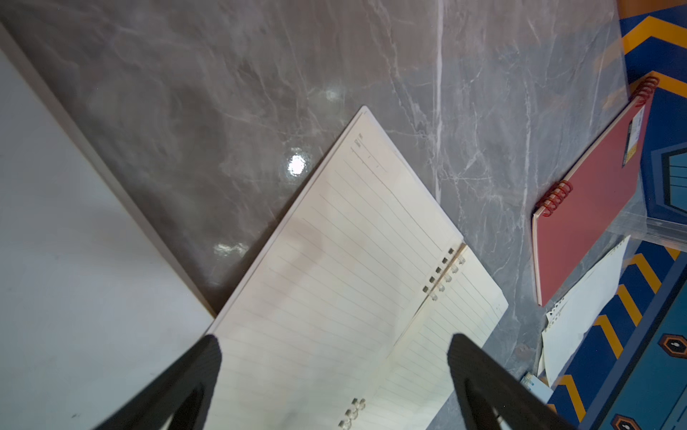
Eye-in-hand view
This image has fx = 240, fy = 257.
(1) Suppose the small frosted notebook at (366, 281) gets packed so it sits right over the red notebook at (580, 205). In the photo, does the small frosted notebook at (366, 281) move right or left?
Solution: right
(2) Of two statements, 'the red notebook at (580, 205) is left of the centre' and 'the red notebook at (580, 205) is right of the centre', which is true, the first or the second?
Solution: the second
(3) If objects in the photo were listed from top to bottom, which of the red notebook at (580, 205) or the small frosted notebook at (366, 281) would come later?
Solution: the small frosted notebook
(4) Compared with the red notebook at (580, 205), does the small frosted notebook at (366, 281) need the focus ring turned more toward minimum focus?
Solution: yes
